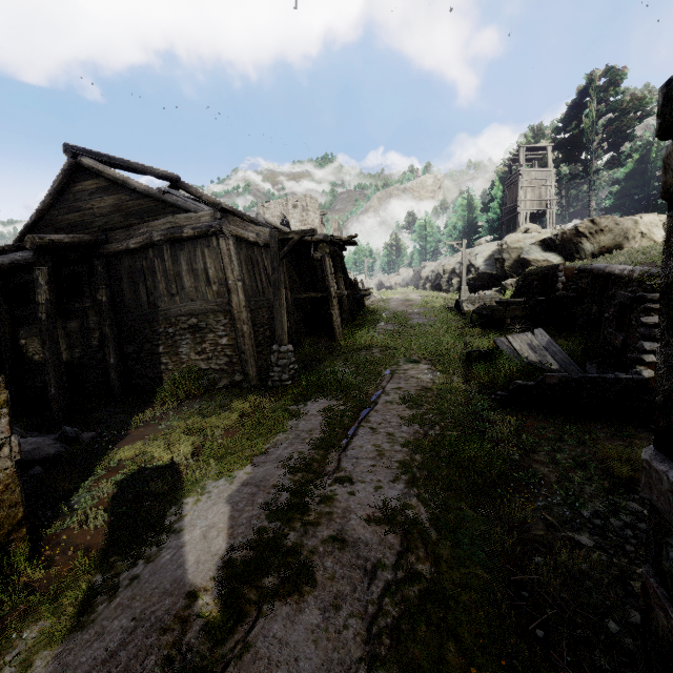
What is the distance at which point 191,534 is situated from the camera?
15.1 ft

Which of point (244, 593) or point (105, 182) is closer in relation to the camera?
point (244, 593)

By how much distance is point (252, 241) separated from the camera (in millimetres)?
12703

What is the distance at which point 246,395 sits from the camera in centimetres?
985

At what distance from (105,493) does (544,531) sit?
690cm

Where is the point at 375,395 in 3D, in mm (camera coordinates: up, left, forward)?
(-1581, -1049, 8953)

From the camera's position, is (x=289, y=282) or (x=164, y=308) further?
(x=289, y=282)

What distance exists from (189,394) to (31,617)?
7.07 meters

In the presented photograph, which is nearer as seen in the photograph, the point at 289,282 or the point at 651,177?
the point at 289,282

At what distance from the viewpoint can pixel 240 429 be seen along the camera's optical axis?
7.84 metres

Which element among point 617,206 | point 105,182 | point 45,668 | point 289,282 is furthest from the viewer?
point 617,206

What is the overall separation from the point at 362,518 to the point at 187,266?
9.59 m

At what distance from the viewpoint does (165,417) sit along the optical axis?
8938 millimetres

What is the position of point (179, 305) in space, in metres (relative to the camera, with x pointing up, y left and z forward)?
(1.04, 5.26, 11.27)

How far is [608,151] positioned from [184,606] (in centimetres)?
4570

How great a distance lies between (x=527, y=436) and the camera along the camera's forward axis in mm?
6453

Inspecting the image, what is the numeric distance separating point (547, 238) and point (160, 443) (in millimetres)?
27787

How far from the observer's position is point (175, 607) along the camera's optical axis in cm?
362

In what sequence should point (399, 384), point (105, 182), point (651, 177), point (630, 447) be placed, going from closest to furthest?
point (630, 447) → point (399, 384) → point (105, 182) → point (651, 177)

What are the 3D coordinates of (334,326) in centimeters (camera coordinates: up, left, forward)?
(46, 7, 1559)

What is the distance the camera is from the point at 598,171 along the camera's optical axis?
35.7 metres

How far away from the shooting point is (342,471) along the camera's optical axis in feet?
19.1

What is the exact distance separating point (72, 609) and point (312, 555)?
2636 mm
